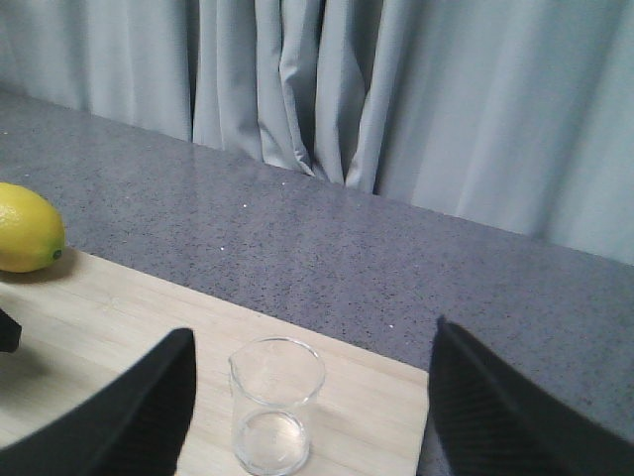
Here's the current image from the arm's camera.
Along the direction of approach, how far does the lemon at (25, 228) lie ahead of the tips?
About 24.0 cm
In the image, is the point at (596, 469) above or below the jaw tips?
Below
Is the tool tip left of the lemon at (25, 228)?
No
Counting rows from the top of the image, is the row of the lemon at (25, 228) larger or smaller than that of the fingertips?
Smaller
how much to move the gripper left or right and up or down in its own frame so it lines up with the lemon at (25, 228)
Left 21.3 cm, down 5.5 cm
